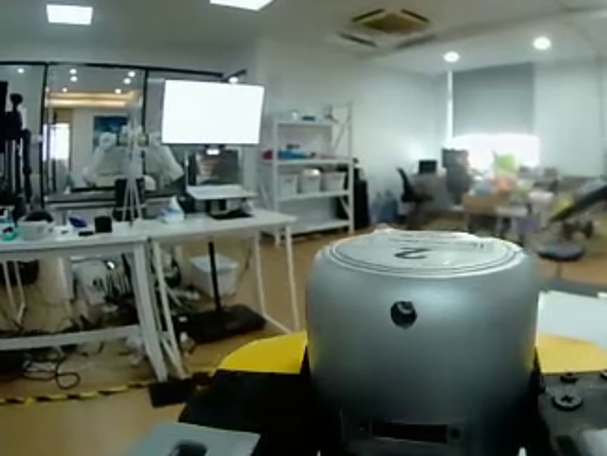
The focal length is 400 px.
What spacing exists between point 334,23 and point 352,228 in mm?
2634

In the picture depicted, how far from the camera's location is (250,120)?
7.583ft

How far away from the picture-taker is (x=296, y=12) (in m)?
3.801

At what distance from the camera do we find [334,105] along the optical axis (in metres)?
5.166

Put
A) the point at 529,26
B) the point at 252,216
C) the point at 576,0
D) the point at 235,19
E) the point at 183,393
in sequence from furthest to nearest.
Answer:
the point at 235,19, the point at 529,26, the point at 576,0, the point at 252,216, the point at 183,393

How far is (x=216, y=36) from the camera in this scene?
4.613 m

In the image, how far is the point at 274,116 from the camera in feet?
14.898

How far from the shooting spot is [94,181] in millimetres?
2666

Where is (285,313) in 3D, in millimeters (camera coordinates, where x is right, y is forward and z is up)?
(-142, 2705, -588)

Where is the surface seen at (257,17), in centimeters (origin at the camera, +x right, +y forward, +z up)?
(-64.1, 397.6, 227.5)

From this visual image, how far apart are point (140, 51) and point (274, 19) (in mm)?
2222

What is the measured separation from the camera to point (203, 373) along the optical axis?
1.933 meters

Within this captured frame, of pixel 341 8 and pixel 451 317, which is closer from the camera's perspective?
pixel 451 317

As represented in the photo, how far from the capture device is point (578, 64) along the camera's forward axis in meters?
3.689

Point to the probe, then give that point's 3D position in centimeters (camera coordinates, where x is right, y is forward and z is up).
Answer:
(419, 397), at (2.0, 6.8, -3.3)

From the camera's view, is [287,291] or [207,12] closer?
[287,291]

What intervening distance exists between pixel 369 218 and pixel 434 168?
1247 millimetres

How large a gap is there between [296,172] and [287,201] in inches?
15.41
